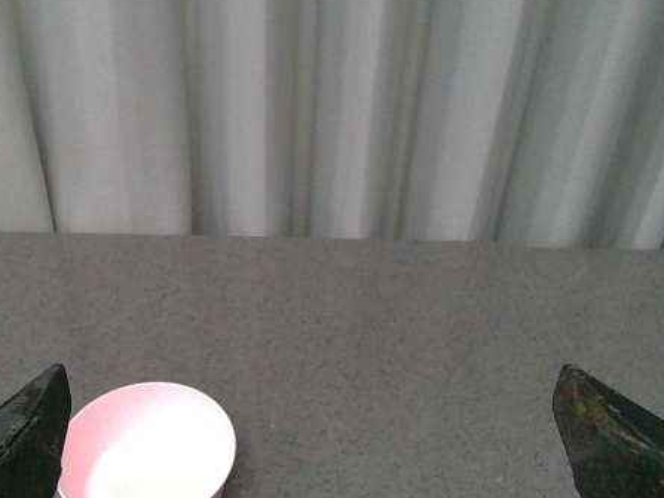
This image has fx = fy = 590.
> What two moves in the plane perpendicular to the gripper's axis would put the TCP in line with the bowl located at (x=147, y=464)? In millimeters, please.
To center the bowl located at (x=147, y=464) on the tool axis, the gripper moves 86mm to the left and 289mm down.
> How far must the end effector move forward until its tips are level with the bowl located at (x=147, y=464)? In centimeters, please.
Around 22.1cm forward.
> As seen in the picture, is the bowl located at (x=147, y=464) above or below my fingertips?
The bowl located at (x=147, y=464) appears below the fingertips in the picture.
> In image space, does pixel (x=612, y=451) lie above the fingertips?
No.
